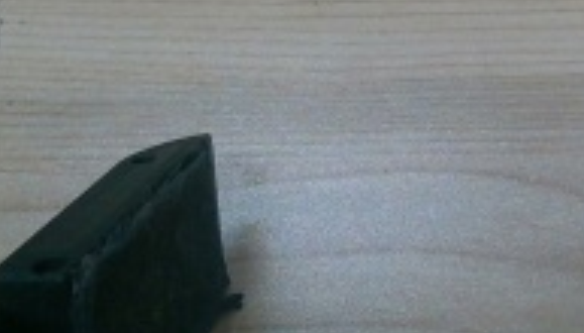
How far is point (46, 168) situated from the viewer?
0.124 m

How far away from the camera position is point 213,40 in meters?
0.129

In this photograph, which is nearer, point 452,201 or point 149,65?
point 452,201

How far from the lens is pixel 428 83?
0.386ft

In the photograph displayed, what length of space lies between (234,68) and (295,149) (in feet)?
0.068

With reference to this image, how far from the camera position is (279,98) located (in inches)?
4.79

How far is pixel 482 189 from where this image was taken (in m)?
0.107

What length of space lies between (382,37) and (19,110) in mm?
68

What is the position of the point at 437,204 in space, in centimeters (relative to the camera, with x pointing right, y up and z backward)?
(2.5, -0.6, -10.8)

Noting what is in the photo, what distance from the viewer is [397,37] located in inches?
4.82

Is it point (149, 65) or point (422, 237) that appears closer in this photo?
point (422, 237)

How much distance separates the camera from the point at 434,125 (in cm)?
11.4

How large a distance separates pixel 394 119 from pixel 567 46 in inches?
1.38

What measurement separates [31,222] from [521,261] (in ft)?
0.268

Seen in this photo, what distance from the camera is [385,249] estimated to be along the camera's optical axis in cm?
10.7

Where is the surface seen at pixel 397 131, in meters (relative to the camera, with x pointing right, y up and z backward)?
(0.019, 0.006, -0.115)

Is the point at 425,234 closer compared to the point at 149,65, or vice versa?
the point at 425,234

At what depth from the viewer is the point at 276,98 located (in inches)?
4.79

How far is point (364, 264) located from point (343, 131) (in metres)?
0.025

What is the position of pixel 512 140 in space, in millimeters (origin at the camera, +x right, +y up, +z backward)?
(39, 5, -110)
